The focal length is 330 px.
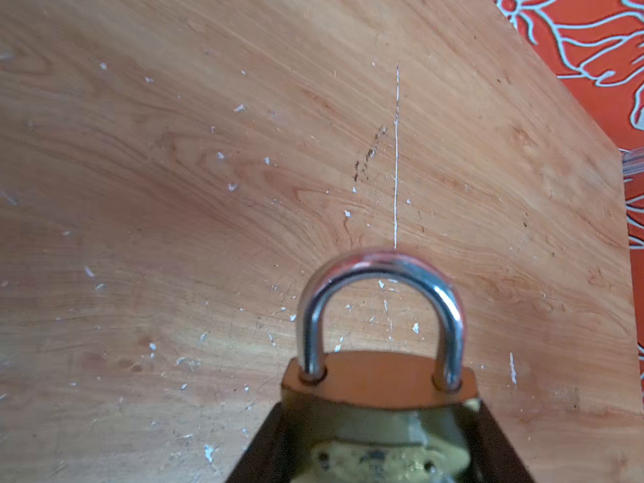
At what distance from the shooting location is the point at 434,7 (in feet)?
1.056

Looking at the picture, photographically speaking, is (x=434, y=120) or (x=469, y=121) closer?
(x=434, y=120)

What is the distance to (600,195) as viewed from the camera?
1.594 ft

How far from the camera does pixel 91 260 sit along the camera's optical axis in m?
0.169

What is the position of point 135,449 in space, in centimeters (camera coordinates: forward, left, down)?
(16.8, 8.1, 8.7)

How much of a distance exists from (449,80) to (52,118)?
0.310 m

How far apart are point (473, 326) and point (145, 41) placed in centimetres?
30.5

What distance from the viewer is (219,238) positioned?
0.196m

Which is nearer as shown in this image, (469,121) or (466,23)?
(469,121)

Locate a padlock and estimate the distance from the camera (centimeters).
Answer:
(380, 431), 7.1 centimeters

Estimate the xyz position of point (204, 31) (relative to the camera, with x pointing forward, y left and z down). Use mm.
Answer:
(206, 68, -117)

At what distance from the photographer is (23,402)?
154 mm

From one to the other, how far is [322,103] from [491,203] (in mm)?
207

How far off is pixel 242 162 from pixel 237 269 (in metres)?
0.060

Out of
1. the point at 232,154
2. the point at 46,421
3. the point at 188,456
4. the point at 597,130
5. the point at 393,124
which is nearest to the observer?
the point at 46,421

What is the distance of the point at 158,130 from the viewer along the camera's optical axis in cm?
18.9

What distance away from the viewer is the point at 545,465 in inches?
12.32

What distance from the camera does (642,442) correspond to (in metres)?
0.439
